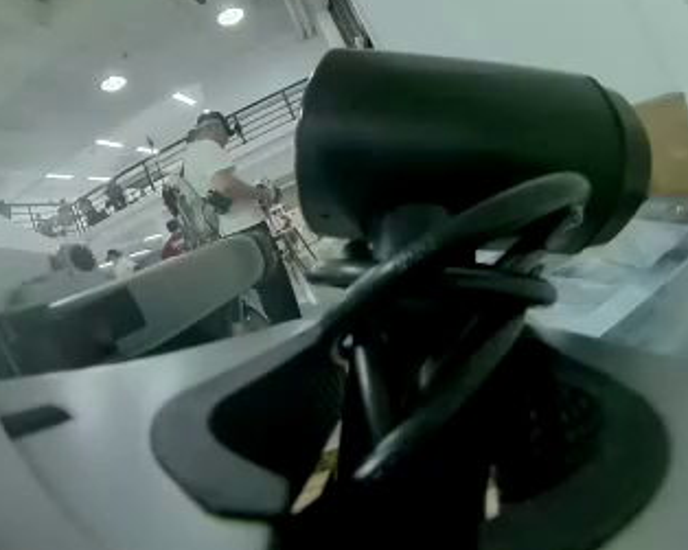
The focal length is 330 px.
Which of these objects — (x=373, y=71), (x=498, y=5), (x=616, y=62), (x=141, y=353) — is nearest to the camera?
(x=373, y=71)

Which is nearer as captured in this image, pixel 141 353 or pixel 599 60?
pixel 141 353

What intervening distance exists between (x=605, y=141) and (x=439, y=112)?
0.198 ft

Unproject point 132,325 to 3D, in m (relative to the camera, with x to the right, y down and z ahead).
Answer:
(-0.090, 0.026, 0.141)

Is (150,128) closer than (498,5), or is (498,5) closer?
(498,5)

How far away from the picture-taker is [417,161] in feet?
0.315

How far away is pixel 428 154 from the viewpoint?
0.095 meters

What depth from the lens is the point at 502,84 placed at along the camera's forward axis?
0.087 metres

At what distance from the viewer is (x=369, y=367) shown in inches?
4.03

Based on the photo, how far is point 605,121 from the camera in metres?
0.081

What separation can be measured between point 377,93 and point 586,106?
7.3cm

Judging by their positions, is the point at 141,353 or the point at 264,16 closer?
the point at 141,353

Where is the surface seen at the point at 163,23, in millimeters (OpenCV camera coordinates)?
(-3127, -3672, 4047)

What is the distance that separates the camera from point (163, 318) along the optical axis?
0.145 meters

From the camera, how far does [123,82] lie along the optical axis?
4723 millimetres

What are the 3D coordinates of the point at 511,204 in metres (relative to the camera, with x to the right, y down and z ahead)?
(0.048, -0.018, 0.086)

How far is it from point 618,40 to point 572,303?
1.884 feet

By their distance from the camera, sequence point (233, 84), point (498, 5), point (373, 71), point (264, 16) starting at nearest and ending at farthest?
point (373, 71) → point (498, 5) → point (264, 16) → point (233, 84)

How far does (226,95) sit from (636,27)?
6.332m

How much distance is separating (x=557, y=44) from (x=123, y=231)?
713.2 cm

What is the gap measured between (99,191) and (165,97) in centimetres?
259.0

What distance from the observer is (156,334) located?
145mm

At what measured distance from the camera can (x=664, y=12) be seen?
0.856ft
